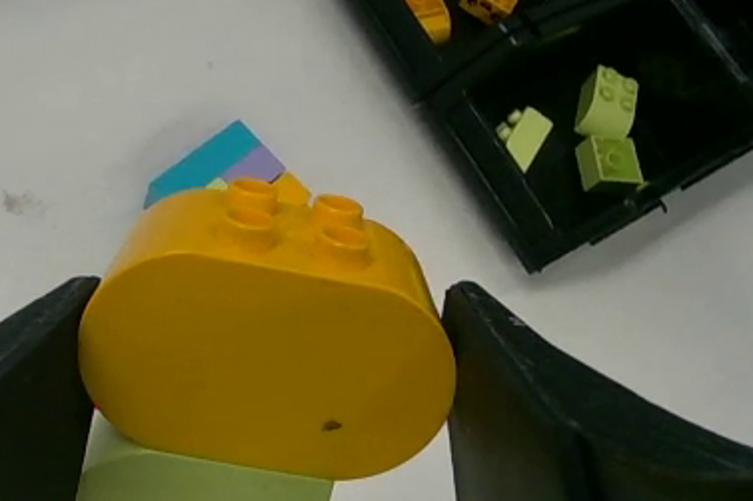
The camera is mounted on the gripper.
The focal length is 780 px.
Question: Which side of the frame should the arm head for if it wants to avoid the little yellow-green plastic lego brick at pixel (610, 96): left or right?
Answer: left

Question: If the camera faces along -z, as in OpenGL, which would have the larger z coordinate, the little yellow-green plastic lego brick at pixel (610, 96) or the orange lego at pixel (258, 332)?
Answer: the orange lego

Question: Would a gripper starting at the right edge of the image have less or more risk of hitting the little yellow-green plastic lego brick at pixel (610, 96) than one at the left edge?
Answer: more

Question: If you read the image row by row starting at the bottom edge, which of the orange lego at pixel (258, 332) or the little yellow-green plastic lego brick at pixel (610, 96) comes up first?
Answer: the orange lego

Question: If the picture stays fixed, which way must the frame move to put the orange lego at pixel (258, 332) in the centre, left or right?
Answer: left

